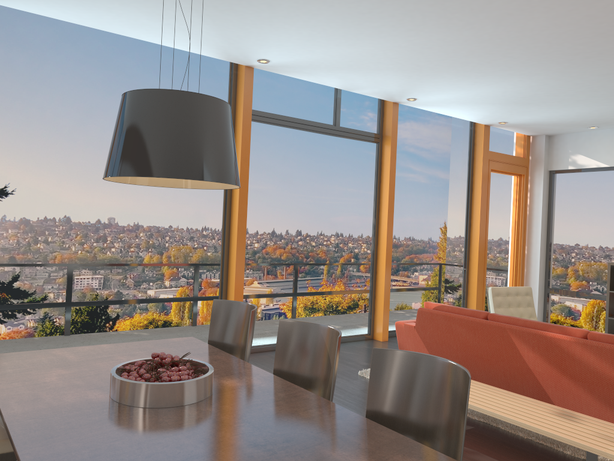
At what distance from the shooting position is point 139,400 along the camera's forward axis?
2.07m

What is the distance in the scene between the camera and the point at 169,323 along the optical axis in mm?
5471

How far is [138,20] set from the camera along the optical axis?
14.9ft

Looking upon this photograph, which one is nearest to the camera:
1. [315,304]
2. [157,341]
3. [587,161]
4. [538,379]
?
[157,341]

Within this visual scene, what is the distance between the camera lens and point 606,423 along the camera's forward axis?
3.18 m

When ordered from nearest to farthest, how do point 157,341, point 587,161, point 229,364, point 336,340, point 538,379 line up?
1. point 336,340
2. point 229,364
3. point 157,341
4. point 538,379
5. point 587,161

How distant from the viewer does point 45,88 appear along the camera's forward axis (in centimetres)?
474

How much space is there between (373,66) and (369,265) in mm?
2679

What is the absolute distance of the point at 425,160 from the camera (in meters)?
7.67

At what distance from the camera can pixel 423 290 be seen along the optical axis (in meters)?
7.70

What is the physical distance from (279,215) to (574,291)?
5.19 meters

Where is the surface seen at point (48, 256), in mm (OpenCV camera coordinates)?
(-2330, 277, 4788)

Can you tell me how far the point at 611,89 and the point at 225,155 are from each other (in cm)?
546

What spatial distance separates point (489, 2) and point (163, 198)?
11.3 feet

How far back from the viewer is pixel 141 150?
6.58 ft

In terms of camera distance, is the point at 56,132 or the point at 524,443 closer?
the point at 524,443

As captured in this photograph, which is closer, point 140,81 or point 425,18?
point 425,18

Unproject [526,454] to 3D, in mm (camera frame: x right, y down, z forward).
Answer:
(1469, 1524, 3554)

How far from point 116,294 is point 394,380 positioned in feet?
12.2

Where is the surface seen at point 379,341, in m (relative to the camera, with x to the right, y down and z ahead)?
(0.95, 1.52, 6.95)

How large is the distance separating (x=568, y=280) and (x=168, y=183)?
25.5ft

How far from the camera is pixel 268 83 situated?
6095mm

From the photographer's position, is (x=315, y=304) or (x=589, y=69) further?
(x=315, y=304)
